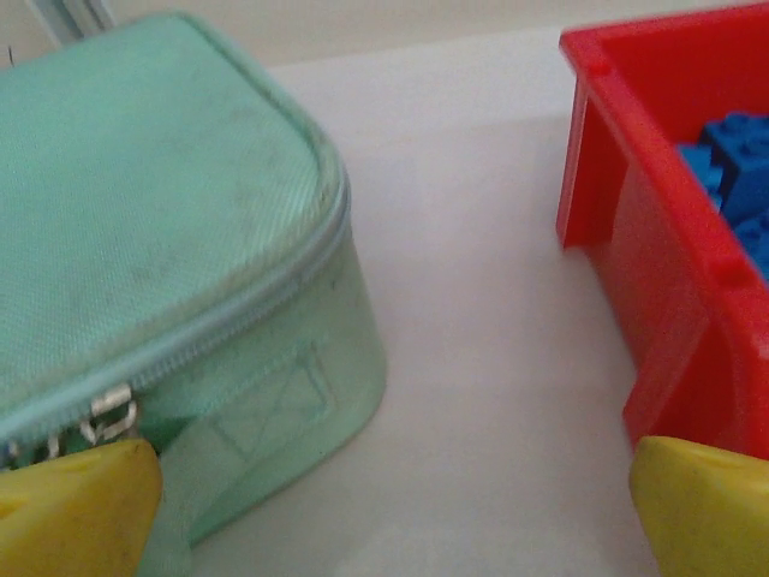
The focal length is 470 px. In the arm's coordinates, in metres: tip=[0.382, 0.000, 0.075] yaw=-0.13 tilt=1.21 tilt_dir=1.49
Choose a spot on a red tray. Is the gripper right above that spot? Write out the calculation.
Red tray: at (687, 293)
Where the gripper would land: (422, 551)
Error right in the picture ≈ 0.067 m
Error up in the picture ≈ 0.032 m
Picture right, in the arm's axes = (cos(yaw), sin(yaw)) = (cos(-0.13), sin(-0.13)) = (0.992, -0.130)
Picture up, in the arm's axes = (-sin(yaw), cos(yaw)) = (0.130, 0.992)
Move = error right * picture right + error up * picture up = 0.067 * (0.992, -0.130) + 0.032 * (0.130, 0.992) = (0.071, 0.023) m
New position = tip + move = (0.382, 0.000) + (0.071, 0.023) = (0.453, 0.023) m
Distance to move = sqrt(0.071^2 + 0.023^2) = 0.075 m
Lined up (within 0.02 m)? 0.075 >= 0.02, so no
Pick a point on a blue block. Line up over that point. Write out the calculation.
Blue block: at (738, 138)
Where the gripper would land: (422, 551)
Error right in the picture ≈ 0.130 m
Error up in the picture ≈ 0.123 m
Picture right, in the arm's axes = (cos(yaw), sin(yaw)) = (cos(-0.13), sin(-0.13)) = (0.992, -0.130)
Picture up, in the arm's axes = (-sin(yaw), cos(yaw)) = (0.130, 0.992)
Move = error right * picture right + error up * picture up = 0.130 * (0.992, -0.130) + 0.123 * (0.130, 0.992) = (0.145, 0.105) m
New position = tip + move = (0.382, 0.000) + (0.145, 0.105) = (0.527, 0.105) m
Distance to move = sqrt(0.145^2 + 0.105^2) = 0.179 m
Lined up before the move (within 0.02 m)? 0.179 >= 0.02, so no
